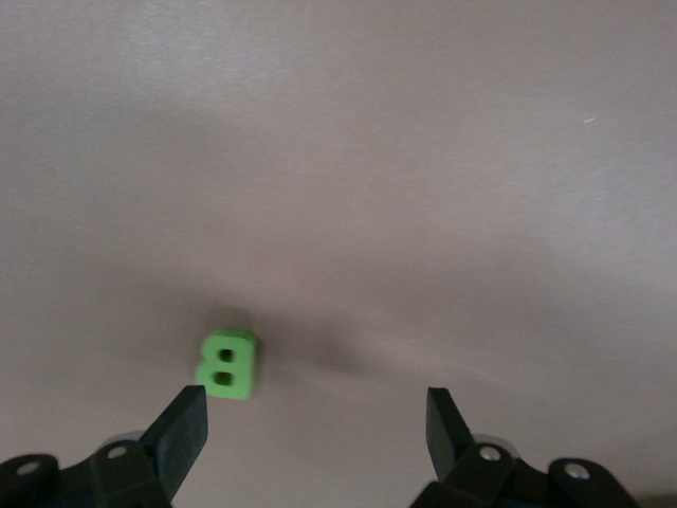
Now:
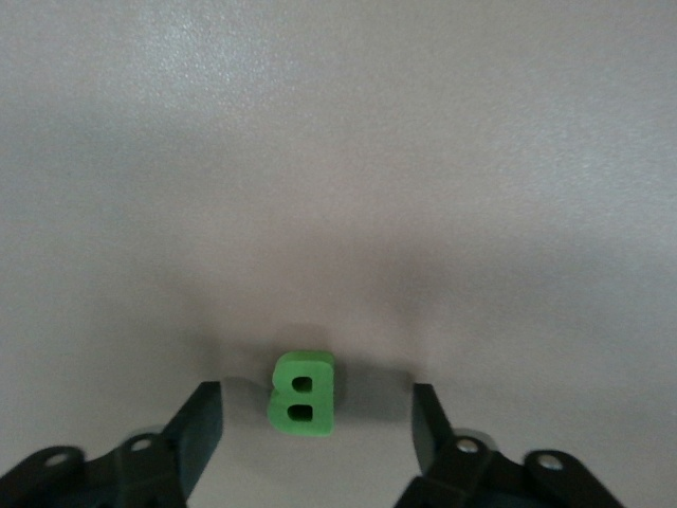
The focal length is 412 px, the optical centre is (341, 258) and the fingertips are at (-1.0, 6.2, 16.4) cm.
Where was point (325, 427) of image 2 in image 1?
[243, 391]
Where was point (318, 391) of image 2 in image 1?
[240, 362]
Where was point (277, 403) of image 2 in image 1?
[204, 369]
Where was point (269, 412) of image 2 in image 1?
[196, 375]
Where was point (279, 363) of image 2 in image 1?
[209, 336]
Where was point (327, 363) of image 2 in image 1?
[249, 341]
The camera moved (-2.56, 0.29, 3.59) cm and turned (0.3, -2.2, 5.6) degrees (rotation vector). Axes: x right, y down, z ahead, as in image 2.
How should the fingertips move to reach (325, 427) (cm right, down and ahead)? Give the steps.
In image 1: (243, 391)
Lens distortion: small
Corrected for the turn = (243, 391) rotated by (-0.3, 2.2, -5.6) degrees = (273, 400)
Disparity in x = 273 - 325 = -52 px
Pixels from centre = 273 - 341 = -68 px
Depth = (focal length × move right - pixels from centre × move ahead) / disparity = (412 × (-2.56) - (-68) × 3.59) / (-52) = (-1054.72 - (-244.12)) / (-52) = -810.6 / (-52) = 15.6 cm
Right of the camera = (x - centre x) × depth / focal length = (325 - 341) × 15.6 / 412 = -0.6 cm
Down from the camera = (y - centre y) × depth / focal length = (427 - 258) × 15.6 / 412 = 6.4 cm
From the fingertips = (right, down, depth) - fingertips = (-0.6, 6.4, 15.6) - (-1.0, 6.2, 16.4) = (0.4, 0.2, -0.8) cm
Between the fingers? yes
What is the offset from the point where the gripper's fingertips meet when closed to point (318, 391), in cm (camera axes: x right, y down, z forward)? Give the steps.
In image 1: (240, 362)
Lens distortion: small
Corrected for the turn = (240, 362) rotated by (-0.3, 2.2, -5.6) degrees = (267, 372)
Disparity in x = 267 - 318 = -51 px
Pixels from centre = 267 - 341 = -74 px
Depth = (focal length × move right - pixels from centre × move ahead) / disparity = (412 × (-2.56) - (-74) × 3.59) / (-51) = (-1054.72 - (-265.66)) / (-51) = -789.06 / (-51) = 15.5 cm
Right of the camera = (x - centre x) × depth / focal length = (318 - 341) × 15.5 / 412 = -0.9 cm
Down from the camera = (y - centre y) × depth / focal length = (391 - 258) × 15.5 / 412 = 5.0 cm
From the fingertips = (right, down, depth) - fingertips = (-0.9, 5.0, 15.5) - (-1.0, 6.2, 16.4) = (0.1, -1.2, -0.9) cm
Between the fingers? maybe
